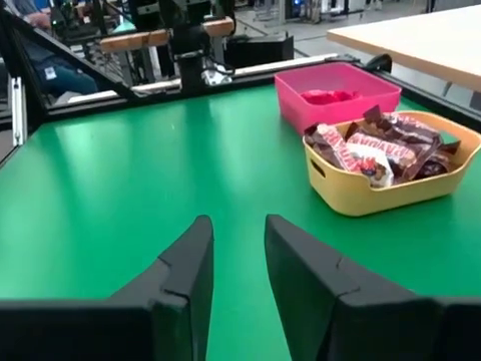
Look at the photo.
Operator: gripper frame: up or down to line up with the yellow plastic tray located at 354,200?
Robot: Go down.
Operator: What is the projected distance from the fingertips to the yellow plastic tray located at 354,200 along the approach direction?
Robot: I'd say 18.7 centimeters.
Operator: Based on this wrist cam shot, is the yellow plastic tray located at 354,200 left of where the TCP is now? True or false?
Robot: false
